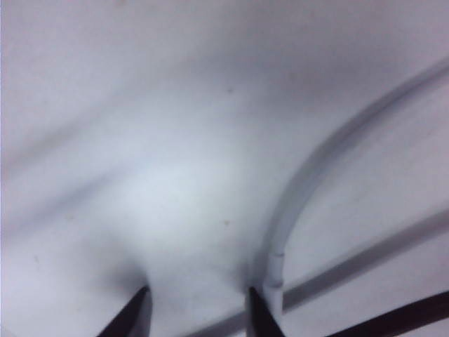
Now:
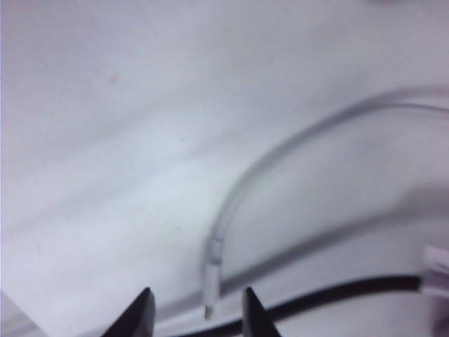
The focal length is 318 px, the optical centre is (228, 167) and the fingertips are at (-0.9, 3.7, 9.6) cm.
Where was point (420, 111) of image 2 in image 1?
out of view
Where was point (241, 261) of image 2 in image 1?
[303, 272]
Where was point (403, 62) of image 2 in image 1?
out of view
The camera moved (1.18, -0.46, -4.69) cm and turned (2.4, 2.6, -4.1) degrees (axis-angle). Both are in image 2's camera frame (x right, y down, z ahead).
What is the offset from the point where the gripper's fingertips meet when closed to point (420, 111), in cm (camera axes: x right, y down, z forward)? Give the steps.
Same point in image 1: out of view, so can't triangulate
Depth by eye ≈ 14.4 cm
Right of the camera = (x - centre x) × depth / focal length = (420 - 228) × 14.4 / 318 = 8.7 cm
Down from the camera = (y - centre y) × depth / focal length = (111 - 167) × 14.4 / 318 = -2.5 cm
Offset = (right, down, depth) - fingertips = (8.7, -2.5, 14.4) - (-0.9, 3.7, 9.6) = (9.6, -6.2, 4.8) cm
Between the fingers? no
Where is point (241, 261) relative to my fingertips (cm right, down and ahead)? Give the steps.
Same point in image 1: (303, 272)
Lens distortion: small
Without the rotation = (303, 272) rotated by (-2.4, -2.6, 4.1) degrees = (281, 291)
Shift in x = 281 - 241 = 40 px
Pixels from centre = 281 - 228 = 53 px
Depth = (focal length × move right - pixels from centre × move ahead) / shift = (318 × 1.18 - 53 × (-4.69)) / 40 = (375.24 - (-248.57)) / 40 = 623.81 / 40 = 15.6 cm
Right of the camera = (x - centre x) × depth / focal length = (241 - 228) × 15.6 / 318 = 0.6 cm
Down from the camera = (y - centre y) × depth / focal length = (261 - 167) × 15.6 / 318 = 4.6 cm
Offset = (right, down, depth) - fingertips = (0.6, 4.6, 15.6) - (-0.9, 3.7, 9.6) = (1.5, 0.9, 6.0) cm
Between the fingers? no
